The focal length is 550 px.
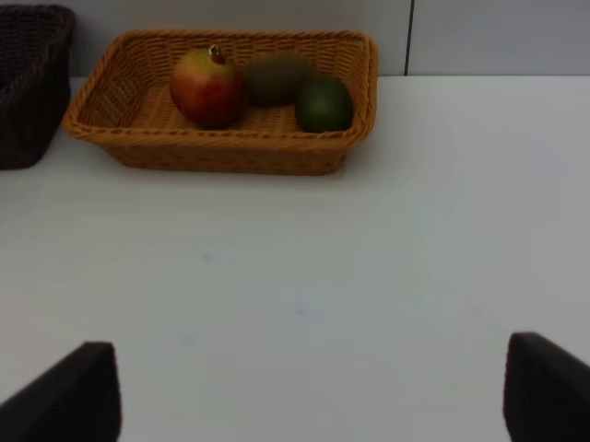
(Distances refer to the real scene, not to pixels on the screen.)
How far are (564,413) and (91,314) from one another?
0.417 m

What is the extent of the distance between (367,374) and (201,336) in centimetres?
13.1

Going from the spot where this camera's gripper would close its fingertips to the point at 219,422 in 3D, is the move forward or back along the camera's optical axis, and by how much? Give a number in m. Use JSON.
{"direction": "forward", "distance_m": 0.267}

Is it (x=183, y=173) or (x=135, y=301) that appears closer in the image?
(x=135, y=301)

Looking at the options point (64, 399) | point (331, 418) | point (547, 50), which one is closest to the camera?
point (64, 399)

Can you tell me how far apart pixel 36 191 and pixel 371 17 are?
408 mm

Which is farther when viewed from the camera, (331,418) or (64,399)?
(331,418)

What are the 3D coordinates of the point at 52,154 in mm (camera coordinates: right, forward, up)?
(-263, 612, 77)

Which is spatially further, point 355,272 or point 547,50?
point 547,50

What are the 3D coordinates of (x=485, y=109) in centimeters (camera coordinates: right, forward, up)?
(21.5, 62.4, 12.9)

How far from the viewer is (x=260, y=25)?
2.129 ft

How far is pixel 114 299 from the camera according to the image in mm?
467

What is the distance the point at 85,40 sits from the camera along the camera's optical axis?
684mm

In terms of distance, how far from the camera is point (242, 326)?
0.441 meters

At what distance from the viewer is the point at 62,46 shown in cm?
58.5

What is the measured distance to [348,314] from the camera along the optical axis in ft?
1.454

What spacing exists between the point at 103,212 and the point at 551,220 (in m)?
0.418

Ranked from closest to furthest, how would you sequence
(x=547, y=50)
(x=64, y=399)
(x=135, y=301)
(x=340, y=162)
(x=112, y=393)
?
(x=64, y=399)
(x=112, y=393)
(x=135, y=301)
(x=340, y=162)
(x=547, y=50)

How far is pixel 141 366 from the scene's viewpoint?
1.382 feet

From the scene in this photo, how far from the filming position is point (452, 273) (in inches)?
18.34

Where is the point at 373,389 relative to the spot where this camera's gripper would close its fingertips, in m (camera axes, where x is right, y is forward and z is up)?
(0.053, 0.278, -0.087)

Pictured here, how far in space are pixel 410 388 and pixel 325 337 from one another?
0.073 metres

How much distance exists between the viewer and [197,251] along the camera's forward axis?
0.500 meters

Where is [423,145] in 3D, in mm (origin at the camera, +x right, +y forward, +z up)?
(138, 586, 83)

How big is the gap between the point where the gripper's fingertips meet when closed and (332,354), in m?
0.307

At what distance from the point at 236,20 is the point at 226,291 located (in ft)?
1.130

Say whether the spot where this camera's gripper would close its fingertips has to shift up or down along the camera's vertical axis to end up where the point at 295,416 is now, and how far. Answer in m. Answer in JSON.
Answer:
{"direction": "down", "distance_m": 0.102}
